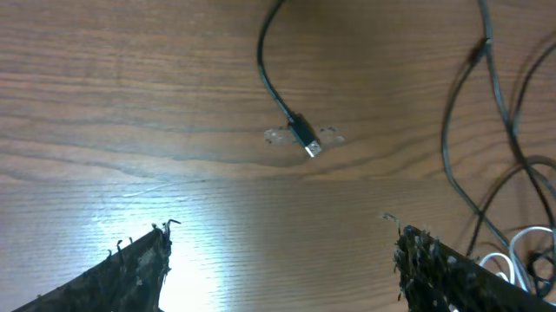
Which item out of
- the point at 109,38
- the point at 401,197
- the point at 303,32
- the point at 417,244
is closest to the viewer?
the point at 417,244

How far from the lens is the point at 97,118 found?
0.240 meters

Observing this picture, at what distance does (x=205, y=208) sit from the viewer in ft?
0.900

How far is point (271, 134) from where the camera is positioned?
274 mm

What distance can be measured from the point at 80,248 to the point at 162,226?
0.245 ft

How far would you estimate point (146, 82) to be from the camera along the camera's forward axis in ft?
0.797

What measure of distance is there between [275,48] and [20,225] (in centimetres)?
27.5

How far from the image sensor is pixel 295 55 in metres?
0.265

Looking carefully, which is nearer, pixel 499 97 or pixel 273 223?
pixel 273 223

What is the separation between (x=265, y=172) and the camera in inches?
11.02

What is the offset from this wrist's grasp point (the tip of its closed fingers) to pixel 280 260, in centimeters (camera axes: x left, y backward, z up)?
(-0.6, -20.7, -7.9)

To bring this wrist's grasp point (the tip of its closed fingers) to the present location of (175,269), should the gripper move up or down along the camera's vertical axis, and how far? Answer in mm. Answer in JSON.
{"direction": "down", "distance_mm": 79}

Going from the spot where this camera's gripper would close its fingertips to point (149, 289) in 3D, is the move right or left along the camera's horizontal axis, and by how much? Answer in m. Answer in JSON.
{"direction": "left", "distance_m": 0.039}

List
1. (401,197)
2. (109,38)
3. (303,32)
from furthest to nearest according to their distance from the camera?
(401,197) > (303,32) > (109,38)

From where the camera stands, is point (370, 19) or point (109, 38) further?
point (370, 19)

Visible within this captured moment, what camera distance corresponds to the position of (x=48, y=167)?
239 millimetres

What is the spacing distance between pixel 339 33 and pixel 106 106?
0.726 ft

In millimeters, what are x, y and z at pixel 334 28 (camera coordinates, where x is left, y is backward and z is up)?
(-57, -268, 121)

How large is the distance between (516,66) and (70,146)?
0.466 meters

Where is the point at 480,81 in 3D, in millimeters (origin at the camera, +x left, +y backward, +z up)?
(-230, -312, 82)

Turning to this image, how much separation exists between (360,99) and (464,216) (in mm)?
204

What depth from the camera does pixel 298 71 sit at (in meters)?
0.268

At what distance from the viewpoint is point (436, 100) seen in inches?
12.01

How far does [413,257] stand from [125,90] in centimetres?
24.6

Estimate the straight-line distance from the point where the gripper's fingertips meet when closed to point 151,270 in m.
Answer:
0.040

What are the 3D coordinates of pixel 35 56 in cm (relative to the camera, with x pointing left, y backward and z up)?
(19.1, -22.2, 7.8)

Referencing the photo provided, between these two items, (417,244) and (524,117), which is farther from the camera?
(524,117)
